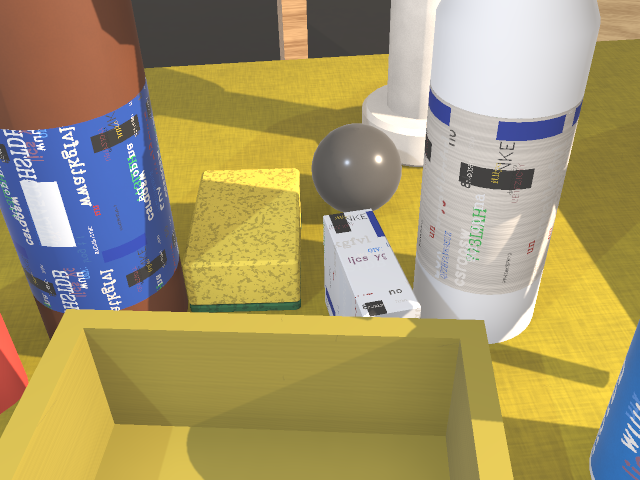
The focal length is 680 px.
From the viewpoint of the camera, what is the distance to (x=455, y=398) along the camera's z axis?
32.0cm

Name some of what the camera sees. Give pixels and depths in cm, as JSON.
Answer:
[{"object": "ball", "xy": [356, 168], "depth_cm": 47.1}]

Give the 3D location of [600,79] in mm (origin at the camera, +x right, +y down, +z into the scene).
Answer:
(286, -164, 694)

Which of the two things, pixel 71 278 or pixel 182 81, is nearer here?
pixel 71 278

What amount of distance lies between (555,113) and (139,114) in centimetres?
20.1

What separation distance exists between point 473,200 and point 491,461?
5.47 inches

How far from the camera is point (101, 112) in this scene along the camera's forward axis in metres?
0.316

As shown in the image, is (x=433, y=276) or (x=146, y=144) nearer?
(x=146, y=144)

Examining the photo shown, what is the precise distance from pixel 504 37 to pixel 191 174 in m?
0.331

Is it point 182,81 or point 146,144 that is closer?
point 146,144

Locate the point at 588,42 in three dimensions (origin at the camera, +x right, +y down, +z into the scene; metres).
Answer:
(0.120, -0.089, 0.305)

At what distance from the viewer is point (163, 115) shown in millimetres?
652

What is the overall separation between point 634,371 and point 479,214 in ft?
0.358

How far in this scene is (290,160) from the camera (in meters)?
0.581

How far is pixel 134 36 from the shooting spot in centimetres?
32.6

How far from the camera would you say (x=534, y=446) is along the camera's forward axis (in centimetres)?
35.0

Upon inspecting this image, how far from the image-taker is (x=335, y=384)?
0.333 metres

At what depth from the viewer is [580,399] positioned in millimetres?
373
